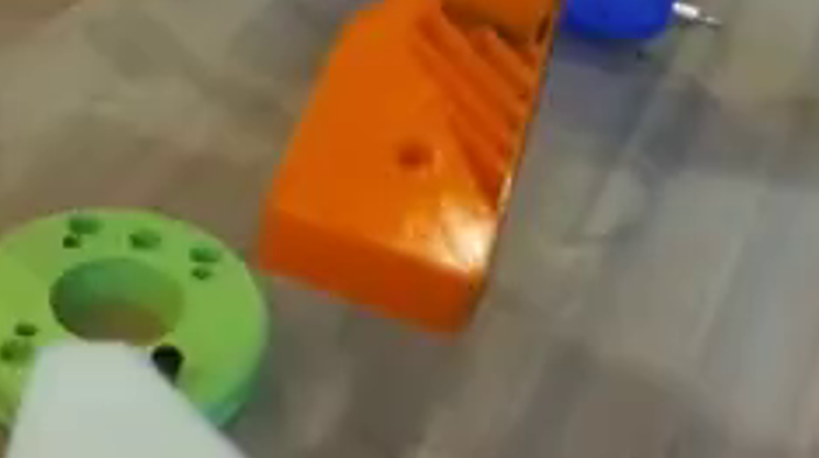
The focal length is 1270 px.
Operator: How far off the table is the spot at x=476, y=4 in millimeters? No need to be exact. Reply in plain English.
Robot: Its height is 165 mm.
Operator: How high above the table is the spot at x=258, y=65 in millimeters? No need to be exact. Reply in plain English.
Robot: Its height is 0 mm.
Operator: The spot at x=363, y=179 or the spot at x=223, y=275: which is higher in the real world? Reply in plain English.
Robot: It's the spot at x=363, y=179.
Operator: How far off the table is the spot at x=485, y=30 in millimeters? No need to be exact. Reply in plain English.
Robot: It's 161 mm up.
